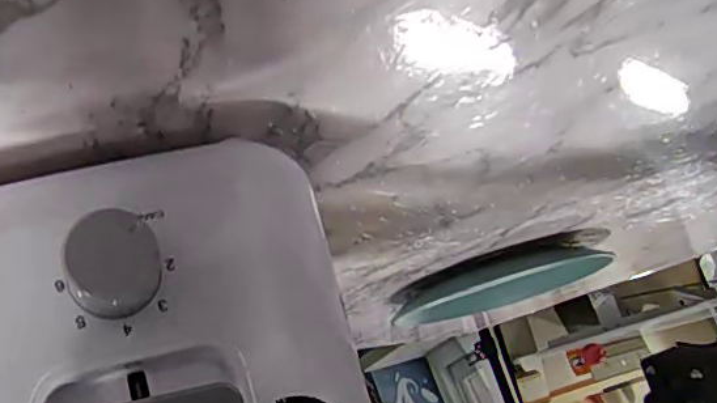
Prompt: Estimate the distance from the camera to the spot at pixel (677, 77). (in cm) Digits only.
Response: 32.6

Prompt: What is the range offset of the spot at pixel (476, 130) behind the spot at pixel (259, 151) in cm? Digits only.
Response: 9.3

Prompt: Quick one: depth of the spot at pixel (152, 275) in cm? Digits only.
Response: 17.5

Prompt: Please tell me the depth of the spot at pixel (359, 387) as seen from the camera. (in cm) Digits only.
Response: 20.9

